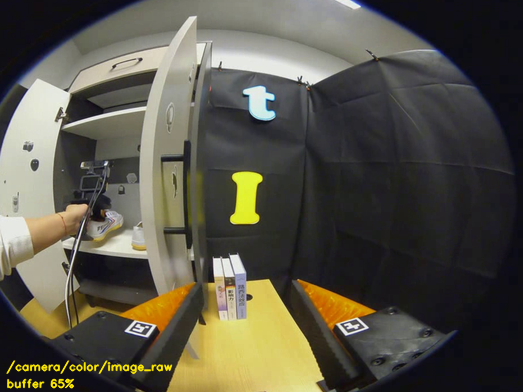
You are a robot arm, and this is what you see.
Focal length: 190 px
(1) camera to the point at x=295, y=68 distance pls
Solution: 40.6 in.
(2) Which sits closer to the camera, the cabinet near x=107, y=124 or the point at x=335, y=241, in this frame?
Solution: The cabinet near x=107, y=124.
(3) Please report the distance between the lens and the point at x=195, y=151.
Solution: 15.1 in.
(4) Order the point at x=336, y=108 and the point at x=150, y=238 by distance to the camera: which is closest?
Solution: The point at x=150, y=238.
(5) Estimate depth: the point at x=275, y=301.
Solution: 27.1 in.
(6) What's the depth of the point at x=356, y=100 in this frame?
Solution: 27.4 in.
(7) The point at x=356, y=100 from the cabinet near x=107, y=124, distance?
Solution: 41.6 in.
